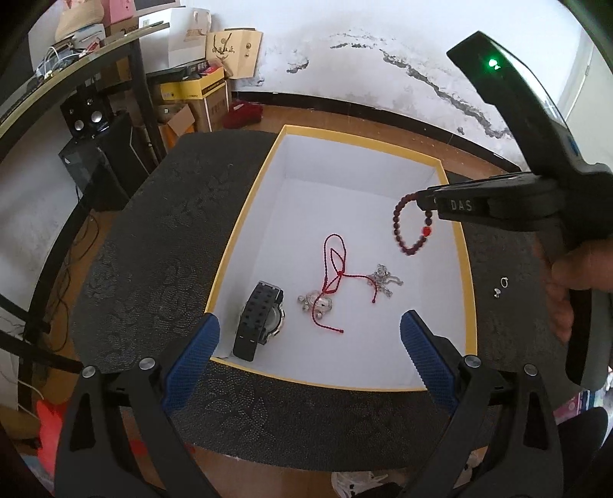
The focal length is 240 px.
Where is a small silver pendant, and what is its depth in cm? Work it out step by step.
Location: (324, 303)
Endpoints: (302, 295), (328, 311)
Apparent size = sqrt((328 - 302)**2 + (311 - 295)**2) = 31 px
Actual size ~ 3.8 cm
Distance from the camera = focal length * actual size / apparent size = 240 * 3.8 / 31 = 29.4 cm
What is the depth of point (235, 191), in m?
0.372
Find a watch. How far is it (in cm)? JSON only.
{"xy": [263, 317], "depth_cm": 20.8}
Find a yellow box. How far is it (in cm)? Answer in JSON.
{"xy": [190, 89], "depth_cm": 85.4}
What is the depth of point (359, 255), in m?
0.325
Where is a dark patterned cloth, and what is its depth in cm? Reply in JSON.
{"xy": [143, 296], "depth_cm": 26.2}
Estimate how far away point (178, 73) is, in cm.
69.9
